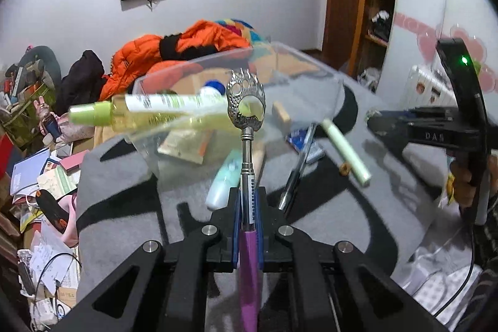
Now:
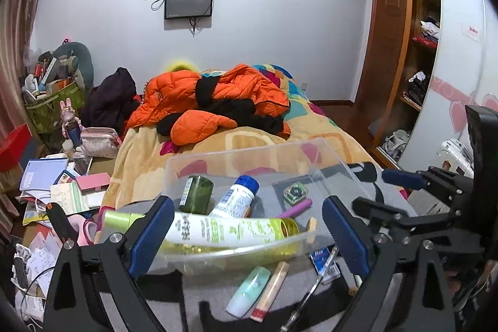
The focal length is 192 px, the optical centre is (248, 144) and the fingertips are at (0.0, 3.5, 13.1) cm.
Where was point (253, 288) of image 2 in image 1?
[231, 172]
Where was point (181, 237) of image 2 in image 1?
[143, 106]
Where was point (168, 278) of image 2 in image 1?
[143, 188]
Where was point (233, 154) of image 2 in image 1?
[198, 75]
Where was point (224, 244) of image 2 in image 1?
[186, 110]
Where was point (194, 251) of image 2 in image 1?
[158, 121]
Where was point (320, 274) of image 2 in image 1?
[301, 151]
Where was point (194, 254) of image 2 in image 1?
[160, 125]
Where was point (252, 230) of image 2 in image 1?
[211, 99]
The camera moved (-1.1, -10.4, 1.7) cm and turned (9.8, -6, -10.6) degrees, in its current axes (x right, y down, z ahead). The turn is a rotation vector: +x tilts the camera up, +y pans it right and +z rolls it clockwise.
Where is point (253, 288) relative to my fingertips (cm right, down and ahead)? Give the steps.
Same point in image 1: (231, 172)
Lens distortion: too large to triangulate
Estimated depth ≈ 17.4 cm
Right of the camera ≈ 0.5 cm
Down from the camera ≈ 16.4 cm
From the fingertips = (right, down, depth) - fingertips = (0.5, 16.4, 17.4) - (0.0, 3.5, 13.1) = (0.5, 12.9, 4.3) cm
Between the fingers? no
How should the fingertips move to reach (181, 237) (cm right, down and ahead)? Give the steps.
Same point in image 1: (143, 106)
Lens distortion: too large to triangulate
Estimated depth ≈ 14.9 cm
Right of the camera ≈ -6.0 cm
Down from the camera ≈ 8.2 cm
From the fingertips = (right, down, depth) - fingertips = (-6.0, 8.2, 14.9) - (0.0, 3.5, 13.1) = (-6.0, 4.7, 1.8) cm
Between the fingers? no
